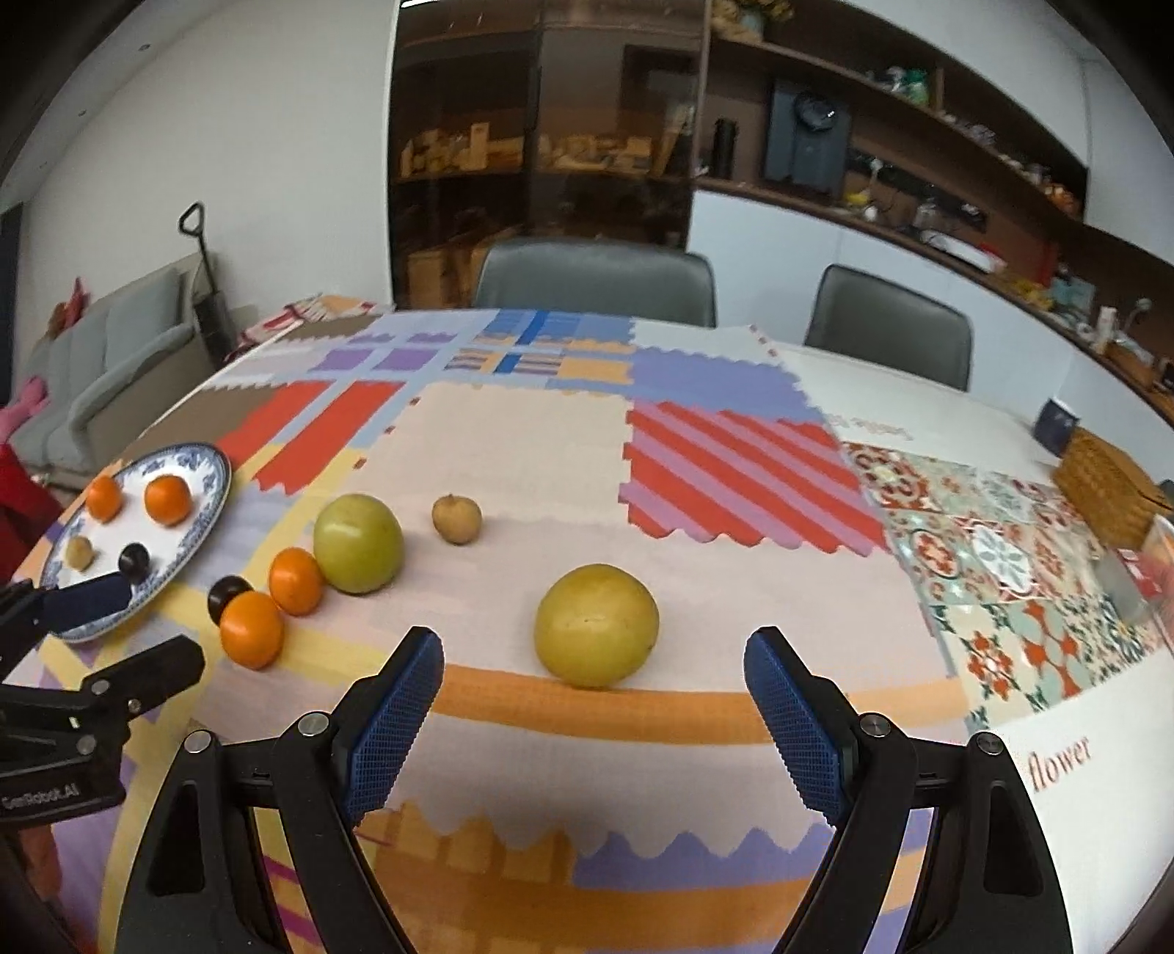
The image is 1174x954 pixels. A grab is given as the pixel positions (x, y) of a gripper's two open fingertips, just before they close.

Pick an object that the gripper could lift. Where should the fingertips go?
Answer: [[510, 632], [677, 653]]

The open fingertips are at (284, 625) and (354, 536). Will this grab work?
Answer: No

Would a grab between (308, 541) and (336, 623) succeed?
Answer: Yes

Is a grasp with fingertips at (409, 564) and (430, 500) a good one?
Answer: No

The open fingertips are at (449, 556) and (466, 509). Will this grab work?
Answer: Yes

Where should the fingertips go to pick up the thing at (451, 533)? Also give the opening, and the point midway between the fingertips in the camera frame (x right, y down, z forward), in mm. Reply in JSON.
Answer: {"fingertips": [[412, 526], [506, 537]], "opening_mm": 55, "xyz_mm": [-75, 14, 240]}

